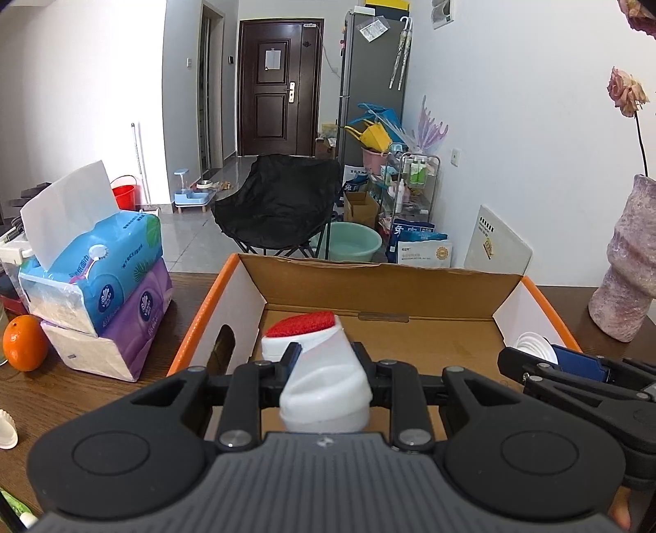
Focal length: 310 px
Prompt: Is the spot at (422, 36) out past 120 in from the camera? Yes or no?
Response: no

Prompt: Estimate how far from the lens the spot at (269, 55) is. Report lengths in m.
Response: Close to 3.456 m.

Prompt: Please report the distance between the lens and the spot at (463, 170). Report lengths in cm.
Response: 141.6 cm, roughly.

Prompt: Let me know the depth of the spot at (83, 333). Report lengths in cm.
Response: Depth: 19.6 cm.

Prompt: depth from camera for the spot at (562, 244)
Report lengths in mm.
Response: It's about 738 mm away.

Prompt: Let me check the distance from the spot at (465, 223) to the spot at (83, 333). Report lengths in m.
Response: approx 1.548 m

